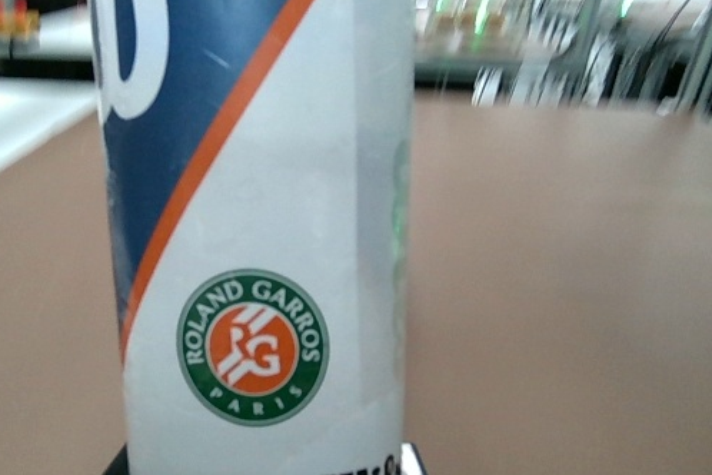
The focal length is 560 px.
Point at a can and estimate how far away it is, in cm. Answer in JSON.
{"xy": [255, 45], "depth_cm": 9.3}
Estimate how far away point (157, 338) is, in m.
0.106
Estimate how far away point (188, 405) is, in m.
0.107
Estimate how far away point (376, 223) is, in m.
0.105
